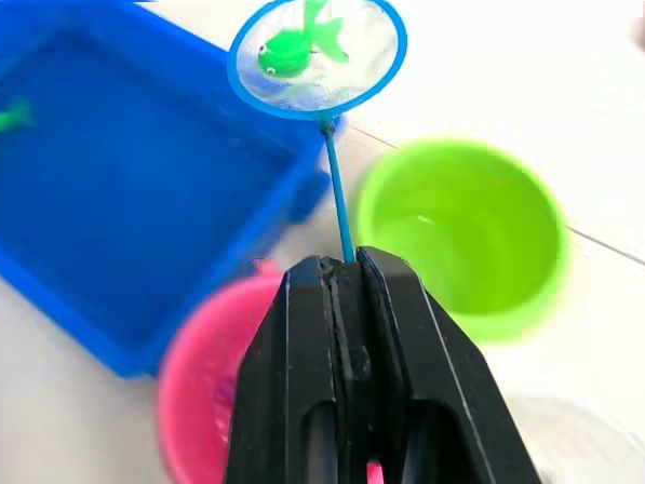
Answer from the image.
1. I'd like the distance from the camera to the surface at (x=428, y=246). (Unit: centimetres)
29.0 cm
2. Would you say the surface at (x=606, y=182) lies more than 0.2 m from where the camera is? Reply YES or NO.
YES
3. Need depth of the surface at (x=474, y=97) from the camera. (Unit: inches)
14.9 in
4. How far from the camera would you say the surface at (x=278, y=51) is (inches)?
7.3 in
